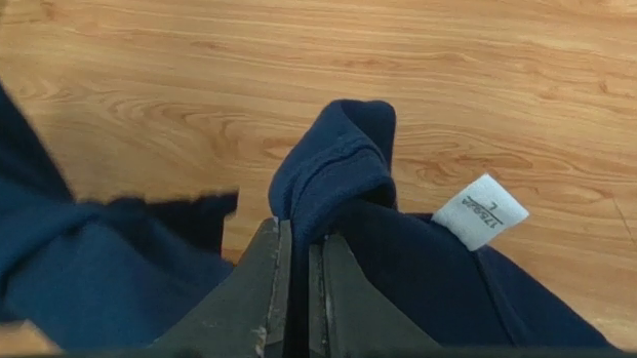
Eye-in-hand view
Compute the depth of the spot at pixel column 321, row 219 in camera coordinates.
5.4 inches
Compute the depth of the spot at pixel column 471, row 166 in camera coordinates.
19.5 inches
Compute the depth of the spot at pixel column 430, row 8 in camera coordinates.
21.0 inches
